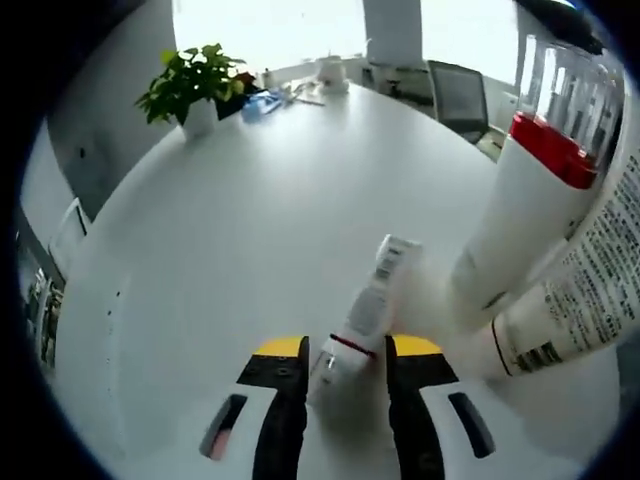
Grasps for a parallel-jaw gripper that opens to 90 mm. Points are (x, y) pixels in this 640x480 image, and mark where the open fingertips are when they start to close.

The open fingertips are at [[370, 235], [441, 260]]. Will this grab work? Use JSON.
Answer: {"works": false, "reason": "slips"}

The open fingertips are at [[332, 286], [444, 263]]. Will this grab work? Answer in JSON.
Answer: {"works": false, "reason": "blocked"}

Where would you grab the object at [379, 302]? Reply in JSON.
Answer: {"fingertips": [[339, 304], [404, 334]]}

